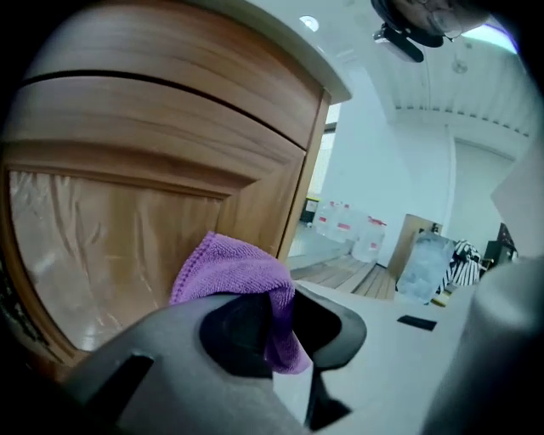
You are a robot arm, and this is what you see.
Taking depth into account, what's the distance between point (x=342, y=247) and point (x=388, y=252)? 3.7 feet
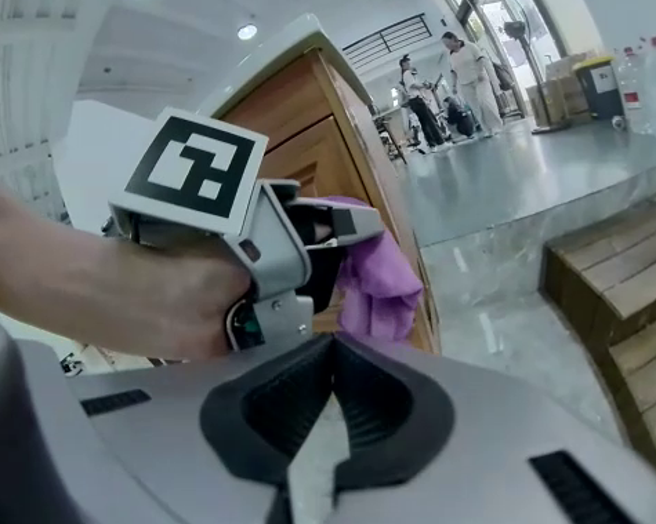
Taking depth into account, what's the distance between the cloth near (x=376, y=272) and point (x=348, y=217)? 0.2 feet
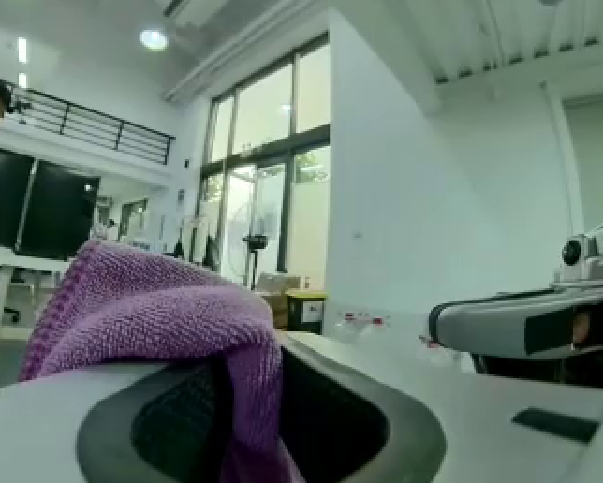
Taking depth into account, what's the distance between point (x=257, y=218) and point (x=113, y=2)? 18.4 feet
